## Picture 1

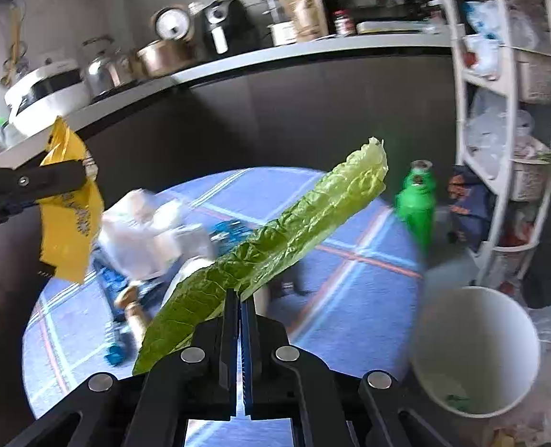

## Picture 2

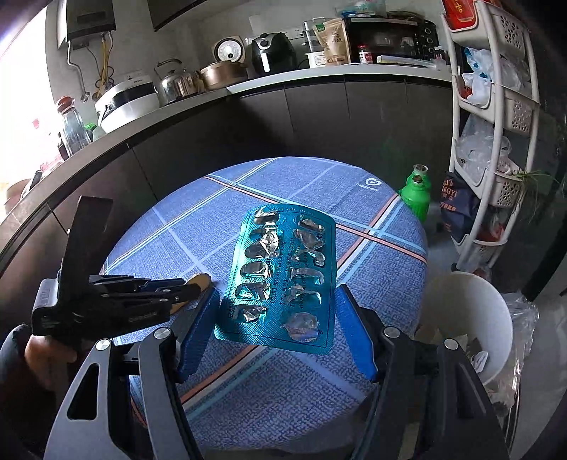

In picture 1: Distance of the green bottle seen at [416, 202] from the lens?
0.857 m
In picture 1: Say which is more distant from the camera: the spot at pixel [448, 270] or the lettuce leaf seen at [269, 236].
the spot at pixel [448, 270]
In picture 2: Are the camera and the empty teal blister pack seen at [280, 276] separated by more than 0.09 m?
yes
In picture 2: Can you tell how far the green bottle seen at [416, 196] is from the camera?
0.714 m
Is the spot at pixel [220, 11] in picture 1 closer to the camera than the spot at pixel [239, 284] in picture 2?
no
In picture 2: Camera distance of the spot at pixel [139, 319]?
0.128 m
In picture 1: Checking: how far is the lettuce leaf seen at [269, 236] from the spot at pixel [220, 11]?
1.372 m
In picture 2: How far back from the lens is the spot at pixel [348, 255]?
0.235 m
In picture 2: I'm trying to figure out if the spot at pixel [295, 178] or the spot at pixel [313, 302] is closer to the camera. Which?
the spot at pixel [313, 302]
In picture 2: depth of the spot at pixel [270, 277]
0.117 m
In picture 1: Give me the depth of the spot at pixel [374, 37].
0.883 m
